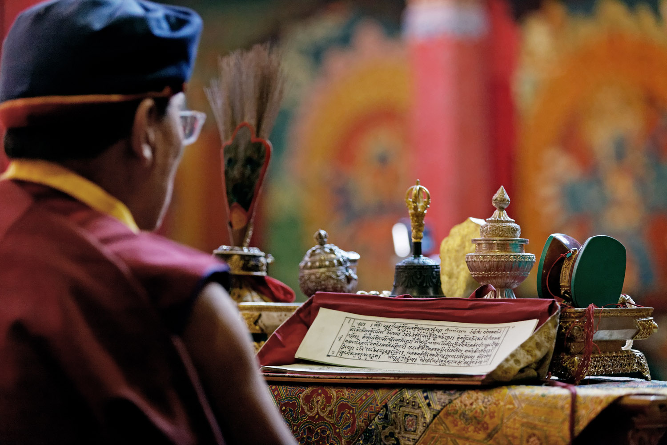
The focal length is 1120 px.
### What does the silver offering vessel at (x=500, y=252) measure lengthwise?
Roughly 16 cm.

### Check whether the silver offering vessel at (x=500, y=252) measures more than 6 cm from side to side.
Yes.

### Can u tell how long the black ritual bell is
Roughly 18 cm.

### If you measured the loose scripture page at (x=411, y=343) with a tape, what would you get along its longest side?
Roughly 30 cm.

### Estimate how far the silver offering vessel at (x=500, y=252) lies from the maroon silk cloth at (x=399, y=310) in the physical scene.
Roughly 17 cm.

